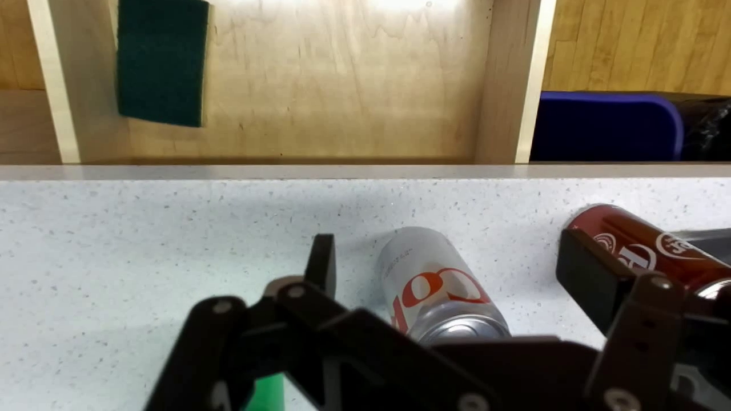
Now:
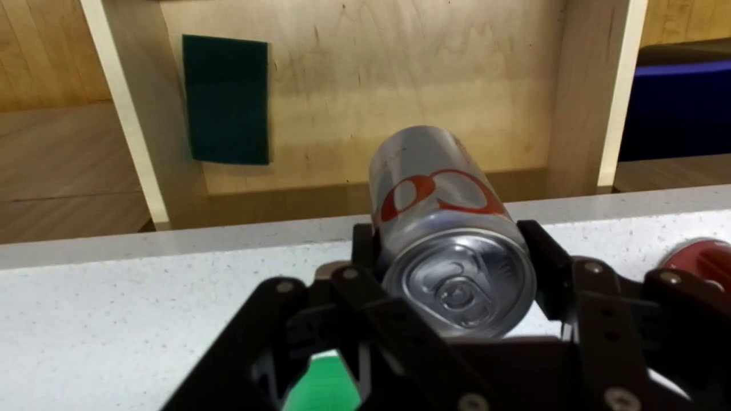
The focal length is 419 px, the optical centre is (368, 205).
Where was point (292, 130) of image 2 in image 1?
[228, 96]
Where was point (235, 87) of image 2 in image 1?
[172, 43]
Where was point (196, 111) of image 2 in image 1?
[127, 62]
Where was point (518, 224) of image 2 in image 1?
moved
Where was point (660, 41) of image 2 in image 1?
[587, 87]
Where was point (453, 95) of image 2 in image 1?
[389, 77]
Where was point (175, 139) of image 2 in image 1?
[100, 86]
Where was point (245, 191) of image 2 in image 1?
[173, 156]
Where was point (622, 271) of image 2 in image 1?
[532, 233]
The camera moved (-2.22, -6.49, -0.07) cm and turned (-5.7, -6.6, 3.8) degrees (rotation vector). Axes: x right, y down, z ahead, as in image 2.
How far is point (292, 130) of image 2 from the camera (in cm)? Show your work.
Same point in image 1: (228, 96)
Lens distortion: small
Corrected for the turn = (228, 96) rotated by (5.7, 6.6, -3.8) degrees = (268, 63)
Shift in y = 63 - 130 = -67 px
Pixels from centre = 63 - 205 = -142 px
Depth = (focal length · move down - pixels from centre · move ahead) / shift = (419 · (-6.49) - (-142) · (-0.07)) / (-67) = (-2719.31 - 9.94) / (-67) = -2729.25 / (-67) = 40.7 cm
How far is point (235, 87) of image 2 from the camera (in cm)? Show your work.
Same point in image 1: (172, 43)
Lens distortion: small
Corrected for the turn = (172, 43) rotated by (5.7, 6.6, -3.8) degrees = (210, 14)
Shift in y = 14 - 87 = -73 px
Pixels from centre = 14 - 205 = -191 px
Depth = (focal length · move down - pixels from centre · move ahead) / shift = (419 · (-6.49) - (-191) · (-0.07)) / (-73) = (-2719.31 - 13.37) / (-73) = -2732.68 / (-73) = 37.4 cm
